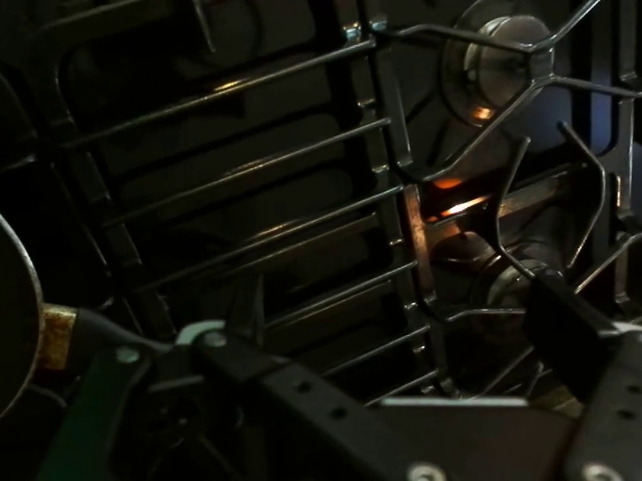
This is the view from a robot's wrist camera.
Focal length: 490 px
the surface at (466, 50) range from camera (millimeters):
379
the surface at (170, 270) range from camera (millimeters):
337
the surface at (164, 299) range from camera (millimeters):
345
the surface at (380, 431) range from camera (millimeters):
78
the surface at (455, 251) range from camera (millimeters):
436
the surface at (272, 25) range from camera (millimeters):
320
